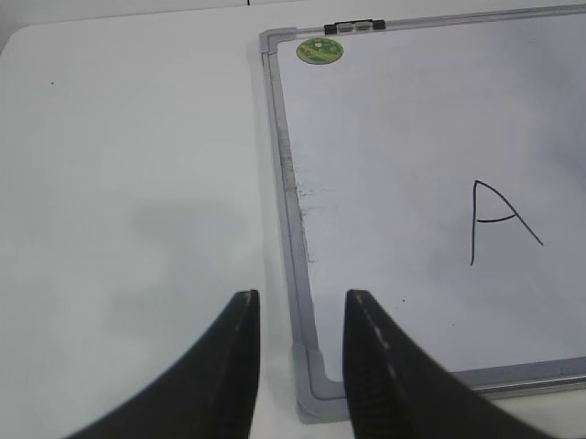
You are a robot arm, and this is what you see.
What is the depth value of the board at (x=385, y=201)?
393 millimeters

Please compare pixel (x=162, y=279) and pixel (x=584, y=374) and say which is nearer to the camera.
pixel (x=584, y=374)

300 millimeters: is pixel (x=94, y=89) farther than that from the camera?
yes

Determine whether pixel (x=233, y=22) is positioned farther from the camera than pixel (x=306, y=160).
yes

